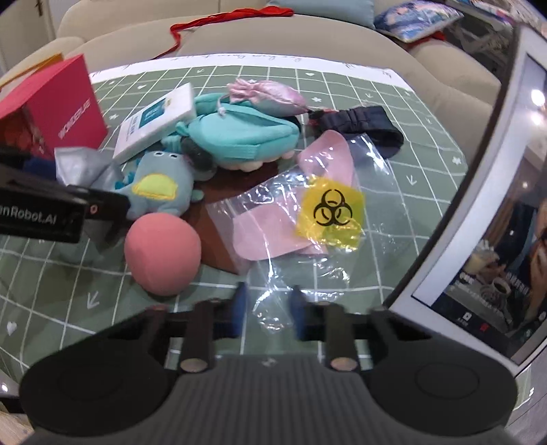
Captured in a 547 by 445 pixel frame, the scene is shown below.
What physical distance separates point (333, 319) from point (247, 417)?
0.054m

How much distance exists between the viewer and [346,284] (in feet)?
0.569

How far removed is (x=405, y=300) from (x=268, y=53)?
1.737 ft

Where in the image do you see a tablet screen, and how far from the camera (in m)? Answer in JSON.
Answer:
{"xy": [485, 205], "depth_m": 0.095}

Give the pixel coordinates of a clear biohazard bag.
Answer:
(308,219)

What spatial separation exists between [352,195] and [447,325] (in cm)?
11.1

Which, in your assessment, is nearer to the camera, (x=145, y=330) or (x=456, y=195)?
(x=145, y=330)

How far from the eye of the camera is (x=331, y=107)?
0.308m

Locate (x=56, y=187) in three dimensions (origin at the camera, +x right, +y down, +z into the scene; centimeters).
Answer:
(-10.0, -2.1, 8.9)

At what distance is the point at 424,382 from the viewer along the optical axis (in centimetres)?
4.7

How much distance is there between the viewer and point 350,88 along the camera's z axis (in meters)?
0.353

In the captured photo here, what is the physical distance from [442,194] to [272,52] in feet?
1.458

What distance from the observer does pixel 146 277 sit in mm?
137

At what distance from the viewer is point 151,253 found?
0.133 meters

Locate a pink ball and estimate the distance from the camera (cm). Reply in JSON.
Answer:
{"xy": [162, 253], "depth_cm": 13.4}

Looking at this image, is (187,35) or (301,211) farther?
(187,35)

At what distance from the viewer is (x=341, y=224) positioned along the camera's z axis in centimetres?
17.6

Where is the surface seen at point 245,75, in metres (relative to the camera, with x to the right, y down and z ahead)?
(-0.039, -0.247, 0.355)

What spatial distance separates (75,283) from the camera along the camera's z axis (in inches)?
6.22

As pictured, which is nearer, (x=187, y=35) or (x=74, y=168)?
(x=74, y=168)
